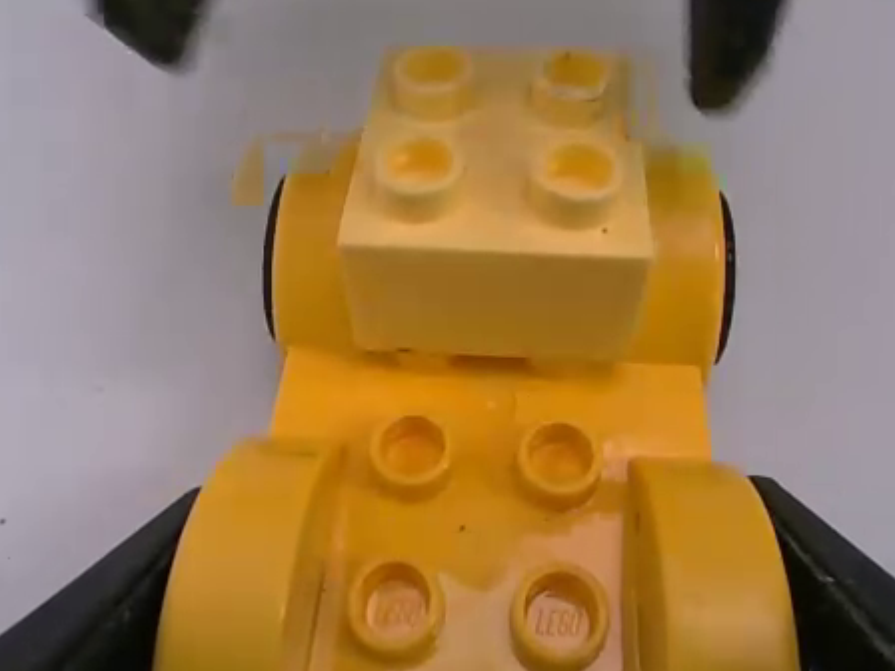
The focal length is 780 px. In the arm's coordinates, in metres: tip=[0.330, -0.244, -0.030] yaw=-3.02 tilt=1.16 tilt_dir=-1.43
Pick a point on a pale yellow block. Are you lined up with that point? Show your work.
Pale yellow block: at (496, 284)
Spot straight below the gripper: (476, 528)
Error right in the picture ≈ 0.004 m
Error up in the picture ≈ 0.016 m
Picture right, in the arm's axes = (cos(yaw), sin(yaw)) = (cos(-3.02), sin(-3.02)) = (-0.993, -0.121)
Picture up, in the arm's axes = (-sin(yaw), cos(yaw)) = (0.121, -0.993)
Move = error right * picture right + error up * picture up = 0.004 * (-0.993, -0.121) + 0.016 * (0.121, -0.993) = (-0.002, -0.016) m
Target = tip + move = (0.330, -0.244) + (-0.002, -0.016) = (0.328, -0.260) m
Distance to move = sqrt((-0.002)^2 + (-0.016)^2) = 0.016 m
Lined up (within 0.02 m)? 0.016 < 0.02, so yes
